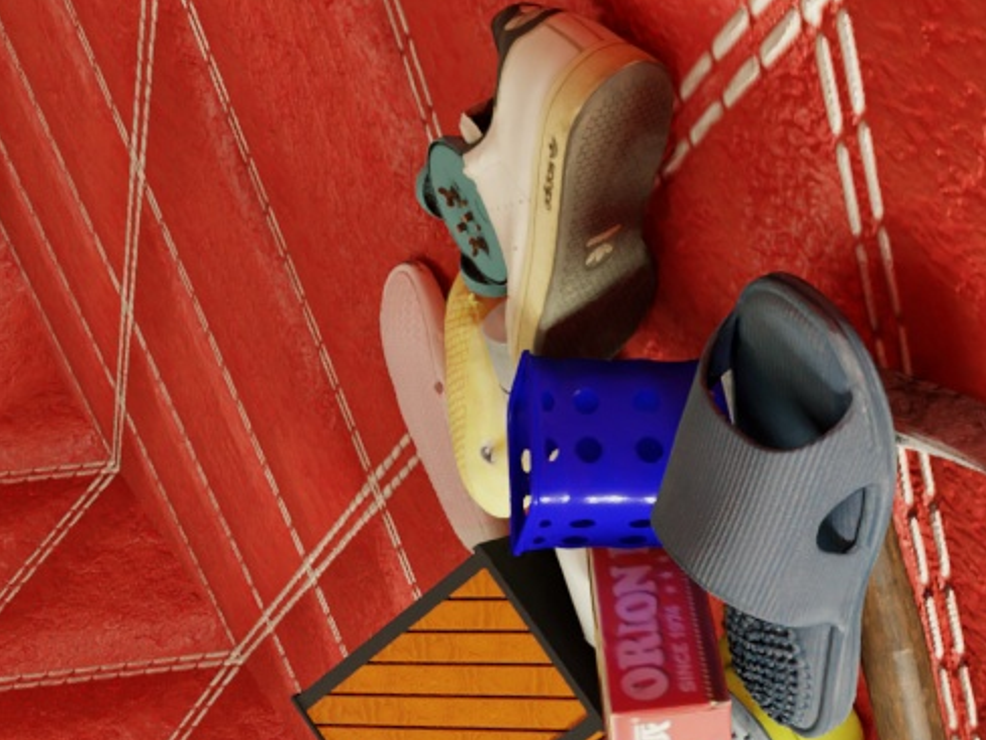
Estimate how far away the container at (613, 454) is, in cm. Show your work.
Edge pixels: (601, 358), (601, 547)
Actual size parallel to the image plane ≈ 9.3 cm
Size in pixels = 547 − 358 = 189 px
Focal length ≈ 1850 px
Distance from the camera = focal length × actual size / size in pixels = 1850 × 9.3 / 189 = 91.0 cm
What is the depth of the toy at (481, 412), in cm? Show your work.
Edge pixels: (475, 294), (481, 509)
Actual size parallel to the image plane ≈ 13.5 cm
Size in pixels = √((481 − 475)² + (509 − 294)²) = 215 px
Distance from the camera = focal length × actual size / size in pixels = 1850 × 13.5 / 215 = 116.2 cm
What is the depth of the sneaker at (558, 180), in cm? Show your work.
Edge pixels: (575, 13), (540, 355)
Actual size parallel to the image plane ≈ 17.1 cm
Size in pixels = √((575 − 540)² + (355 − 13)²) = 344 px
Distance from the camera = focal length × actual size / size in pixels = 1850 × 17.1 / 344 = 92.0 cm
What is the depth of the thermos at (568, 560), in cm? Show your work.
Edge pixels: (483, 313), (597, 642)
Actual size parallel to the image plane ≈ 20.6 cm
Size in pixels = √((597 − 483)² + (642 − 313)²) = 348 px
Distance from the camera = focal length × actual size / size in pixels = 1850 × 20.6 / 348 = 109.5 cm
